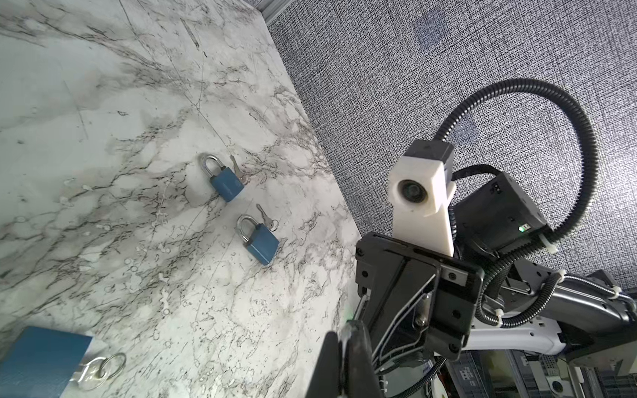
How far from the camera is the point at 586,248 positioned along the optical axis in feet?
1.763

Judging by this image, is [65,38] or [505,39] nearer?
[65,38]

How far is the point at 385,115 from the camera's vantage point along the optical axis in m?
0.656

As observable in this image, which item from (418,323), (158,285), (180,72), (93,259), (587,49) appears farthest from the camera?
(587,49)

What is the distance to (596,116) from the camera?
1.575 feet

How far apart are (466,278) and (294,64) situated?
0.712 m

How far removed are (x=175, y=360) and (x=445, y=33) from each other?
0.737 m

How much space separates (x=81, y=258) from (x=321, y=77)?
0.641 meters

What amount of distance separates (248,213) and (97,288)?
7.18 inches

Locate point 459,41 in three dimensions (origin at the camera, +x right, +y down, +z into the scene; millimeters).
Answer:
(330, -342, 553)

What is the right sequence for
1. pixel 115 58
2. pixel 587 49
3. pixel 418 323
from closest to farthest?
pixel 418 323 < pixel 115 58 < pixel 587 49

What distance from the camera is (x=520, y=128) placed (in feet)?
1.773

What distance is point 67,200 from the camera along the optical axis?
0.221 metres

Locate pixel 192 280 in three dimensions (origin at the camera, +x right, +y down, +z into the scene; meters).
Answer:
(-0.133, 0.083, 0.276)

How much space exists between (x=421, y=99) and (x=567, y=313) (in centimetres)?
49.9

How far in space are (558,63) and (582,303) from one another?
48.1 centimetres

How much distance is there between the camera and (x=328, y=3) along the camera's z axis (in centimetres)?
65.3

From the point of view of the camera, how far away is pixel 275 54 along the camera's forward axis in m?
0.643

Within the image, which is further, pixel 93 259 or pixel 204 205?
pixel 204 205

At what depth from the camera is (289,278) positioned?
15.56 inches

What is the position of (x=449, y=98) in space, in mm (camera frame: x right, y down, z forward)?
(325, -232, 586)

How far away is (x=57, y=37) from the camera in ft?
0.861

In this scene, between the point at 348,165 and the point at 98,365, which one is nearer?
the point at 98,365
